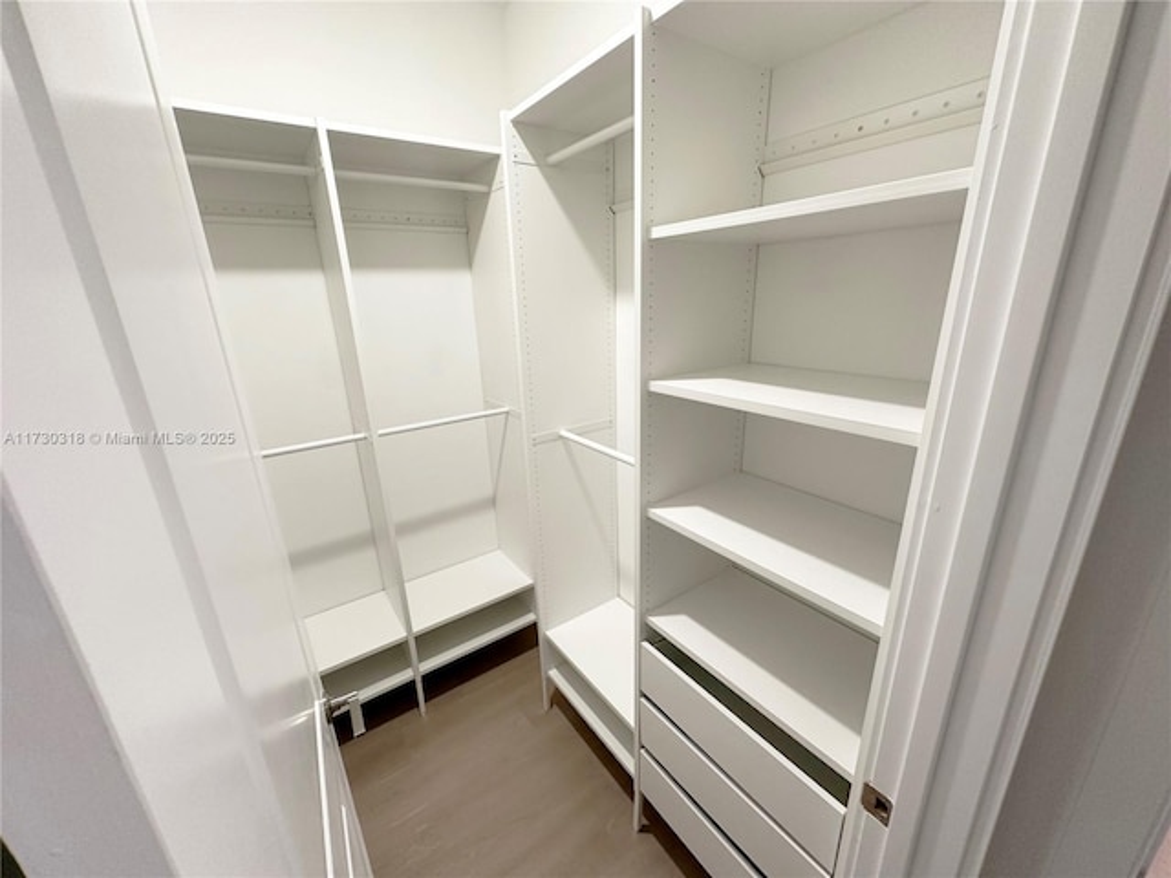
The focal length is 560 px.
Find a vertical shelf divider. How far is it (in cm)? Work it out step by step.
Location: (355, 385)
Edge pixels: (317, 127), (421, 708)
Size in the image = √((421 − 317)² + (708 − 127)²) = 590 px
Actual size ≈ 194.7 cm
Distance from the camera = focal length × actual size ÷ size in the image = 560 × 194.7 ÷ 590 = 184.8 cm
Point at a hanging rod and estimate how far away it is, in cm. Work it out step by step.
Location: (412, 182)
Edge pixels: (333, 174), (491, 189)
Size in the image = √((491 − 333)² + (189 − 174)²) = 159 px
Actual size ≈ 51.2 cm
Distance from the camera = focal length × actual size ÷ size in the image = 560 × 51.2 ÷ 159 = 180.3 cm
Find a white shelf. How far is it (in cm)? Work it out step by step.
Location: (835, 213)
Edge pixels: (652, 238), (966, 194)
Size in the image = √((966 − 652)² + (238 − 194)²) = 317 px
Actual size ≈ 58.3 cm
Distance from the camera = focal length × actual size ÷ size in the image = 560 × 58.3 ÷ 317 = 103.0 cm
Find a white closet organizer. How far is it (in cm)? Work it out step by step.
Location: (582, 374)
Edge pixels: (577, 66), (626, 769)
Size in the image = √((626 − 577)² + (769 − 66)²) = 705 px
Actual size ≈ 245.7 cm
Distance from the camera = focal length × actual size ÷ size in the image = 560 × 245.7 ÷ 705 = 195.2 cm
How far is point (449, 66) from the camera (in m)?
2.084
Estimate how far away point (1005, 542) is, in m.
0.793
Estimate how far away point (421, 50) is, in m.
2.011
